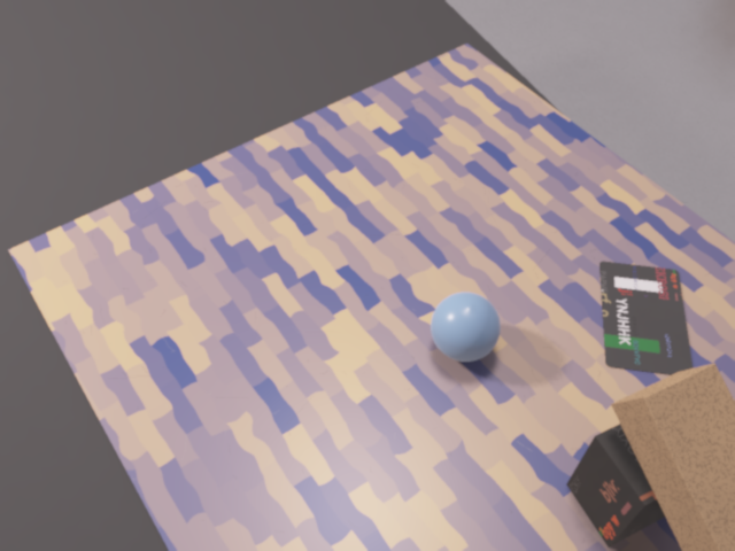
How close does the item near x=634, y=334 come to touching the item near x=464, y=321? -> 7.1 centimeters
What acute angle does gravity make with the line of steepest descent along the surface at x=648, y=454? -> 0°
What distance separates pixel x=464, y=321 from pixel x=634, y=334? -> 12.4 centimeters
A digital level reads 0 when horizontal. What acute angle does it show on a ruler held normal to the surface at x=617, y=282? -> 90°
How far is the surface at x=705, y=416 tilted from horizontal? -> 24°
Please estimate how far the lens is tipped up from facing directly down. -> 38°
